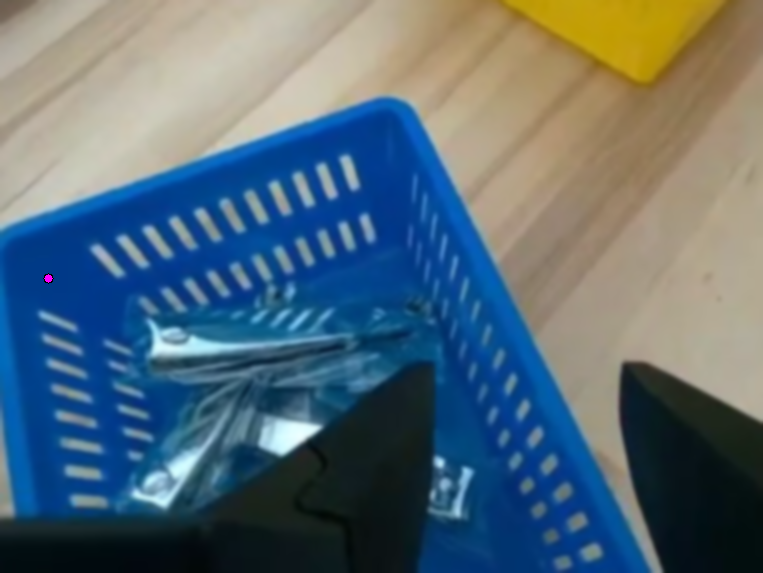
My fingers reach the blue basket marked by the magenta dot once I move 0.12 meters to the left, 0.00 meters up and 0.06 meters forward.
